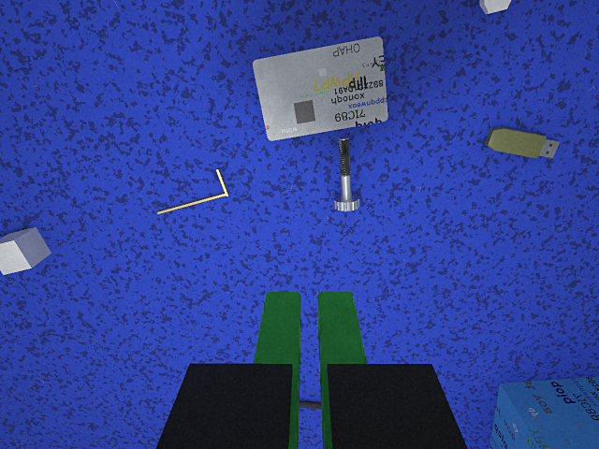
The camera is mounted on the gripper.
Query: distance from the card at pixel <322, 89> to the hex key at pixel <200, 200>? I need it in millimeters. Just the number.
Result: 121
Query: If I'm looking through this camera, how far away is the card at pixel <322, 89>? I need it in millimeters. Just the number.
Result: 250
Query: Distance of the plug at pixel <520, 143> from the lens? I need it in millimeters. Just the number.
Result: 257
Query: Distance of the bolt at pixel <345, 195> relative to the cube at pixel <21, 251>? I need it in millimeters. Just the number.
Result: 245
